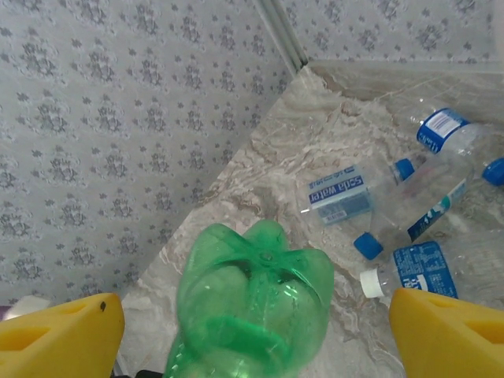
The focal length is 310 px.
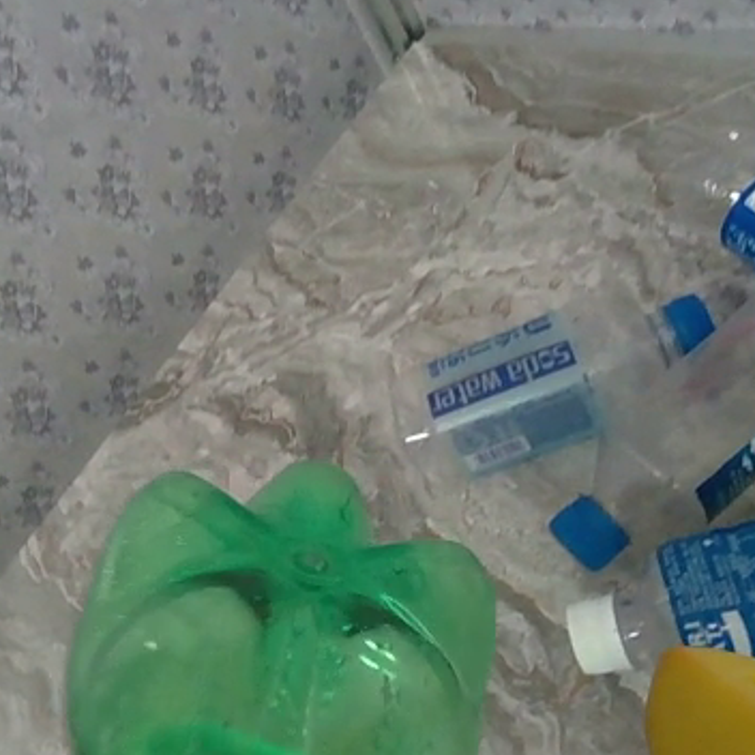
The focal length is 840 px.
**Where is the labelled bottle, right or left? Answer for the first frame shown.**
right

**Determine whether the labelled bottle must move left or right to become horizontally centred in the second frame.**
left

